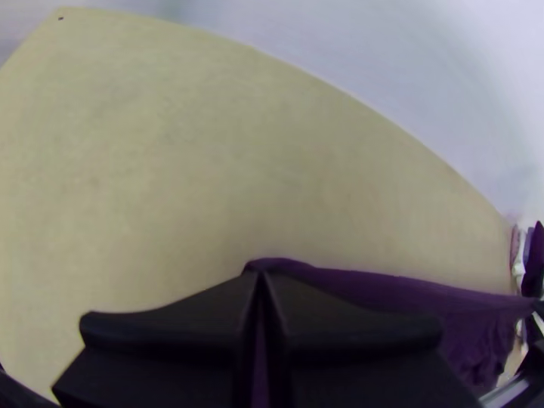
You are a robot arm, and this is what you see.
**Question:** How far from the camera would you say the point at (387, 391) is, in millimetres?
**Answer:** 32

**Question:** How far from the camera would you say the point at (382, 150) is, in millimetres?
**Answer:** 279

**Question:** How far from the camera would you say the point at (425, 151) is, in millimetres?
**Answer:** 325

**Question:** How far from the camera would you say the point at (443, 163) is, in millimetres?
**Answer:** 340

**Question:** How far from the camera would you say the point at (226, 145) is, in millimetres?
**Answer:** 201

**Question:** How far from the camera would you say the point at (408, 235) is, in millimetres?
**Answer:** 256

